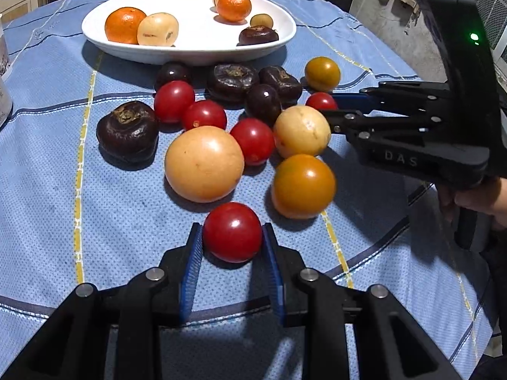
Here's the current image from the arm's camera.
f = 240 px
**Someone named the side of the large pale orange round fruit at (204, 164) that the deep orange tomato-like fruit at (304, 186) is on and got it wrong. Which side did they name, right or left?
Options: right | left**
left

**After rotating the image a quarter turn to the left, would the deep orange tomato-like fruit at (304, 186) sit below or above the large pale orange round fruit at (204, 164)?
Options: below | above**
above

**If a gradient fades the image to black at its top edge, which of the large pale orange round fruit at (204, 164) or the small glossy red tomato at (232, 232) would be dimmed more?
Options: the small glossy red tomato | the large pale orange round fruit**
the large pale orange round fruit

